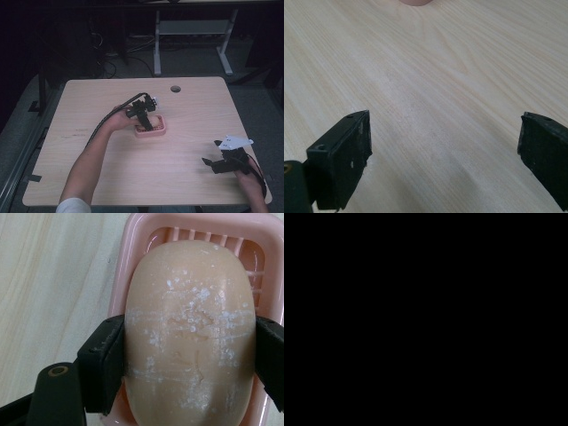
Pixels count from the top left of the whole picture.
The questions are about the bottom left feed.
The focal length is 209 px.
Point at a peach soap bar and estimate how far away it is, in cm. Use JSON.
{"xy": [190, 331], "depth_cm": 7.4}
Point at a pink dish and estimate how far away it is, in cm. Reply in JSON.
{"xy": [282, 258], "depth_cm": 10.1}
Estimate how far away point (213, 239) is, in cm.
11.7
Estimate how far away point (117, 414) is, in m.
0.093
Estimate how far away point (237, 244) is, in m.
0.114
